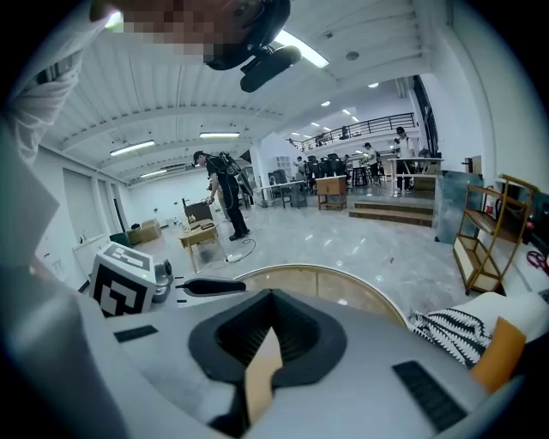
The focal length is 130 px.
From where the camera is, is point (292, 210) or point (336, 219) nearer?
point (336, 219)

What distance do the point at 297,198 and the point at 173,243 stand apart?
342.9 centimetres

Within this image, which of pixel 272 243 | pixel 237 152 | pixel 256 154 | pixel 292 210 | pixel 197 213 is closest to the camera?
pixel 272 243

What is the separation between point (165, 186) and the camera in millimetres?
4218

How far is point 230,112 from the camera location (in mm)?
2323

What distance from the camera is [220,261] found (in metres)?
1.494

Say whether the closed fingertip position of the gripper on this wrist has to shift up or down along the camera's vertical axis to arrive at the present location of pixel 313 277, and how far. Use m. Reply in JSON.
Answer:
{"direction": "down", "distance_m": 0.162}

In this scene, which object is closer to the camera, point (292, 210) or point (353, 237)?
point (353, 237)

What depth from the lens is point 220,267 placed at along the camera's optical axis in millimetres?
1387

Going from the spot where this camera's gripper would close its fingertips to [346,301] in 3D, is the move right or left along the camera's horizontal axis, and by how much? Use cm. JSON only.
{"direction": "right", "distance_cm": 25.1}

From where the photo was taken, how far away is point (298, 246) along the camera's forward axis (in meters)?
1.569

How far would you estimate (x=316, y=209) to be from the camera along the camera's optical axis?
3.165m

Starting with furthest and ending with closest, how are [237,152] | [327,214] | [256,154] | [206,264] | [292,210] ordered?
[237,152], [256,154], [292,210], [327,214], [206,264]

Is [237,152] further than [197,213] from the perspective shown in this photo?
Yes

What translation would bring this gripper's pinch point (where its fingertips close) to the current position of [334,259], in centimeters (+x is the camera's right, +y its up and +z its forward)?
(59.7, -30.2, 106.7)

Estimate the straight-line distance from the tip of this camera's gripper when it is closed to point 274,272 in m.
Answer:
0.421

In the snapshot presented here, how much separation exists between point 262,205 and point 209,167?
3098 millimetres

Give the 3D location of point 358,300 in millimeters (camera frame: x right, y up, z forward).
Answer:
(267, -245, 331)

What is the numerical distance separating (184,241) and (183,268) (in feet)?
1.757

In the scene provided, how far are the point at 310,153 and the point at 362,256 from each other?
502.3 cm

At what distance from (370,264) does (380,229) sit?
2.852ft

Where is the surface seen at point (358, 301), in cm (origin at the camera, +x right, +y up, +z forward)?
(26.6, -24.7, 32.9)

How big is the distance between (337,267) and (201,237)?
1.400 metres

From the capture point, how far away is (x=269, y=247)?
1684mm

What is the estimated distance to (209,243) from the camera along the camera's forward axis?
7.228 feet

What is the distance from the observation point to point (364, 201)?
2323 mm

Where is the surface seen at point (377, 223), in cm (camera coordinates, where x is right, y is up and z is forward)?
(159.0, -0.4, 170.4)
